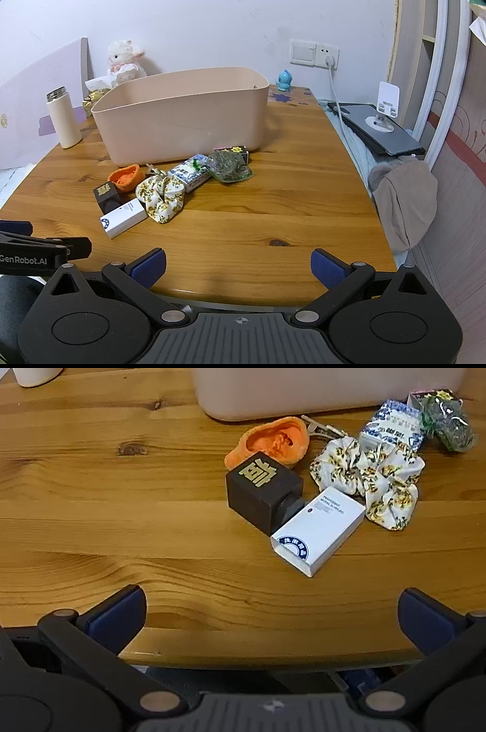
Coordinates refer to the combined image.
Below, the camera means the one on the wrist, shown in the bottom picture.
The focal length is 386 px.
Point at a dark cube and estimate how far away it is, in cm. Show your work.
Location: (264, 492)
Opposite edges: (235, 467), (294, 516)
Span in pixels = √((294 - 235)² + (516 - 467)²) = 77 px
Actual span ≈ 4.8 cm
Depth = focal length · actual span / span in pixels = 386 · 4.8 / 77 = 24.1 cm
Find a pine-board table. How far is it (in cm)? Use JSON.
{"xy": [67, 492], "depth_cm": 27.0}
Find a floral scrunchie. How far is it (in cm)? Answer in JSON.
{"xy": [376, 476], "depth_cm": 25.3}
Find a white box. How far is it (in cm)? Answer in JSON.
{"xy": [320, 528], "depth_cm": 23.6}
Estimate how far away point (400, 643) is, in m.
0.20
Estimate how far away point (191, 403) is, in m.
0.35
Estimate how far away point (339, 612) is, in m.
0.21
